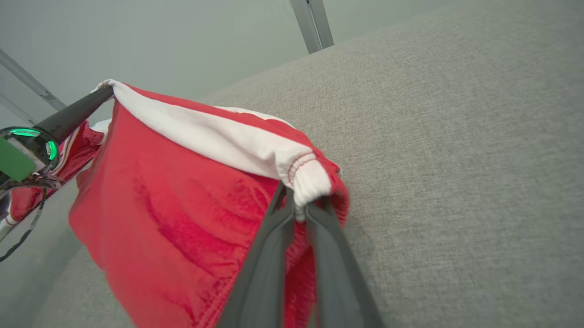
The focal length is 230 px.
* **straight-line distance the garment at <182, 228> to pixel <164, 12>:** 61.5 cm
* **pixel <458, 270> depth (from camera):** 9.3 cm
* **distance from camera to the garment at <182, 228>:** 15.0 cm
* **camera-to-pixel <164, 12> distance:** 53.8 cm
